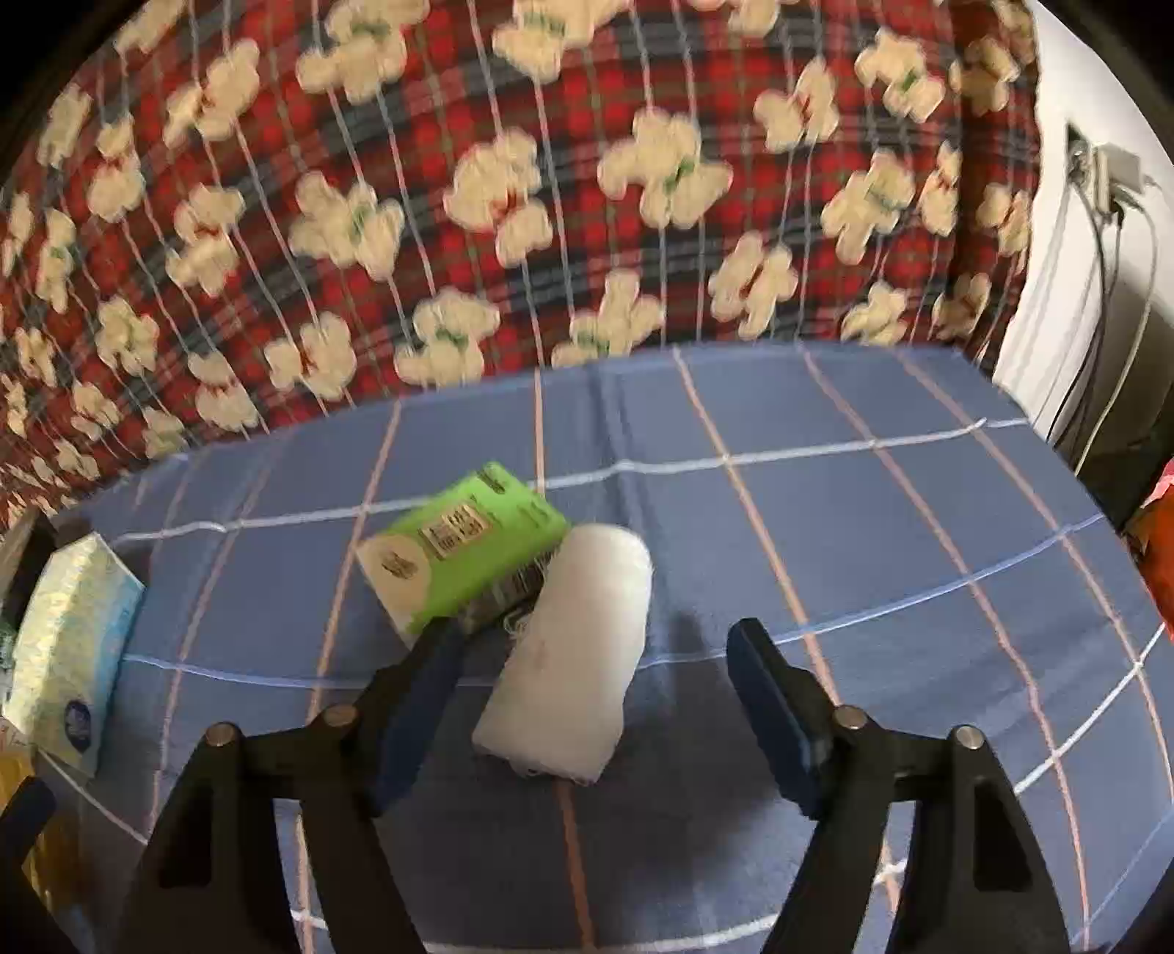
### Would the white gauze roll be too wide for fingers opened to 3.3 inches?
no

### To bring the tissue pack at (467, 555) over to the white gauze roll, does the robot need to move it down or up in the image?
down

